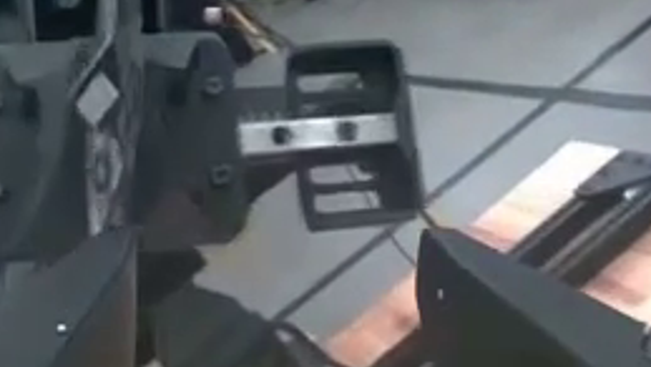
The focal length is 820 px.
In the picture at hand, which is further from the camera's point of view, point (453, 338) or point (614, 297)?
point (614, 297)

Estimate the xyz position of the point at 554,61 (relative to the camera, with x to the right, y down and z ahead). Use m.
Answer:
(0.884, -0.486, 3.332)

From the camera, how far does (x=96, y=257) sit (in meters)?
0.09

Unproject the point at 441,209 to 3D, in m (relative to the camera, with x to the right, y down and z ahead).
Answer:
(0.379, 0.084, 2.865)

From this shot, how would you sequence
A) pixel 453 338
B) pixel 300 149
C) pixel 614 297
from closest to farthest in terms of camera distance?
pixel 453 338 → pixel 300 149 → pixel 614 297

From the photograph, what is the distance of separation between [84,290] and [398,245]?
264.6cm

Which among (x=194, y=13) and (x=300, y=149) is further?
(x=194, y=13)

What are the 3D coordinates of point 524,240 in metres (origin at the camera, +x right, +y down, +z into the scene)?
(0.164, 0.046, 0.724)

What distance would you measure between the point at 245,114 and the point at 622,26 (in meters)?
3.25

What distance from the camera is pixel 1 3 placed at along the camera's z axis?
0.29 meters

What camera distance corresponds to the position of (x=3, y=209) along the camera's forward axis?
200 mm

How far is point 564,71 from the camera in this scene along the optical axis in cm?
322.2

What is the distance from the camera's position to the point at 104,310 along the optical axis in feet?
0.26

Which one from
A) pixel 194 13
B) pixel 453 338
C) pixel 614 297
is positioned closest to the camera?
pixel 453 338

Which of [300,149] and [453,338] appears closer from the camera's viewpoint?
[453,338]

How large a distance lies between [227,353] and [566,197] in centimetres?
35.6

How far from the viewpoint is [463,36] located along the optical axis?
13.957 feet

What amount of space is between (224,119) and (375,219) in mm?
59

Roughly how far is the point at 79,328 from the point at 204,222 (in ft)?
0.44

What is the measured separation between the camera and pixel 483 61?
3.78 metres

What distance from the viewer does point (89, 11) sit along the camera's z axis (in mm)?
253

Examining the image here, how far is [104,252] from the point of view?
93 millimetres

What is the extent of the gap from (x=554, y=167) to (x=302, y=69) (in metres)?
0.61
